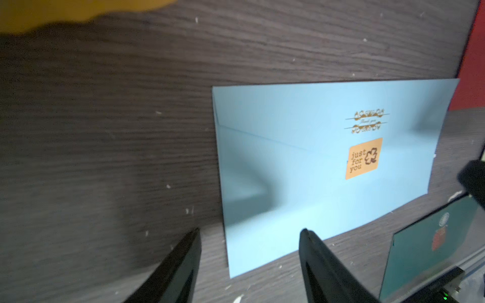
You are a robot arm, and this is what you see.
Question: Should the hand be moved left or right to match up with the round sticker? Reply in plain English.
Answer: To bring the tool in line with the round sticker, nudge it right.

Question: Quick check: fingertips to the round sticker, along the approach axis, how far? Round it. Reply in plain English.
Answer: Along the gripper's pointing direction, the round sticker lies ahead of the fingertips by 10 centimeters.

